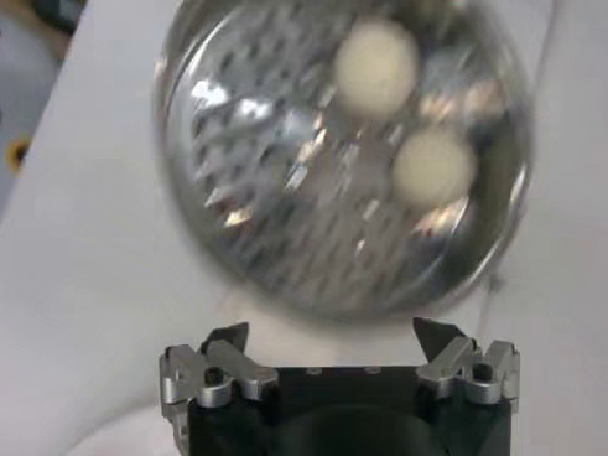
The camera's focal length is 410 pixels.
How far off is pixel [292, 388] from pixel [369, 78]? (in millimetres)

260

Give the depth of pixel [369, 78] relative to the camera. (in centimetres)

33.1

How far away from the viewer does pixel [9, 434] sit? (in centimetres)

41.2

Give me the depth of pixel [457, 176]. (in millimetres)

342

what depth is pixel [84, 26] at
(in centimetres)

46.0

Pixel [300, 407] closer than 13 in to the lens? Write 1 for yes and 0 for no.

1

